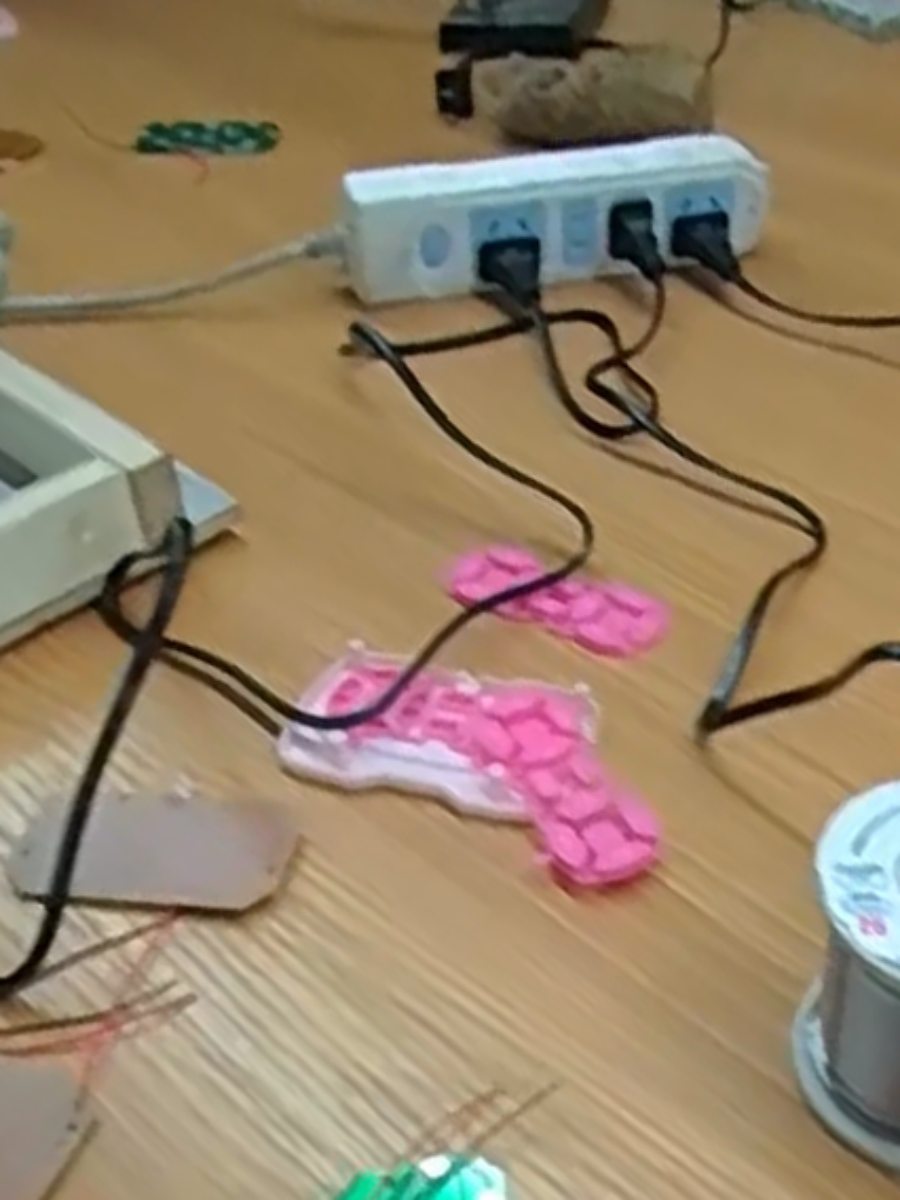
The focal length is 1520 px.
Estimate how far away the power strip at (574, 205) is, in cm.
68.3
